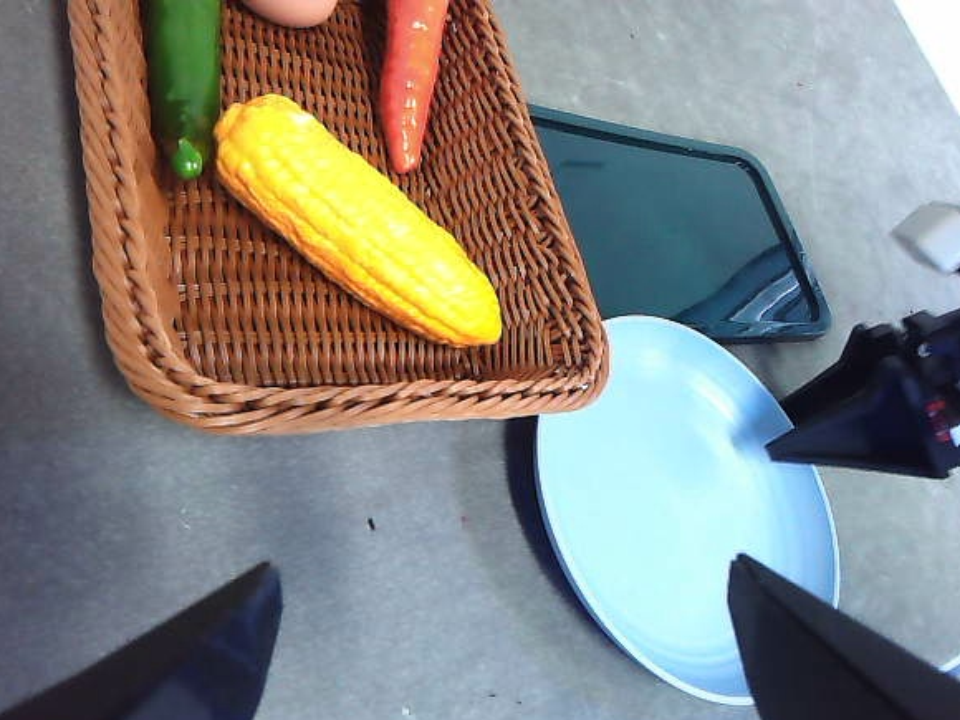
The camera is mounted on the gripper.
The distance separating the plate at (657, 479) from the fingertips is twenty-nine centimetres.
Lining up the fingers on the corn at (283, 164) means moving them nine centimetres to the left and five centimetres up.
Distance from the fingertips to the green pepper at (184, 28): thirty centimetres.
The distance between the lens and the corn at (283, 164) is twenty-nine centimetres.
